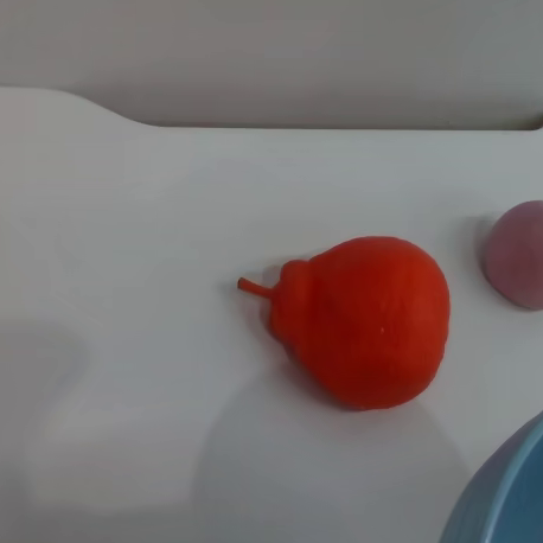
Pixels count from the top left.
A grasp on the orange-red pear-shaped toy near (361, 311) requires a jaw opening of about 8 centimeters.
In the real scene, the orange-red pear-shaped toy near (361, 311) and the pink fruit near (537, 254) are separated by 14 centimeters, point to point.
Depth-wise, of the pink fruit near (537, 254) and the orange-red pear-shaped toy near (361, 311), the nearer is the orange-red pear-shaped toy.
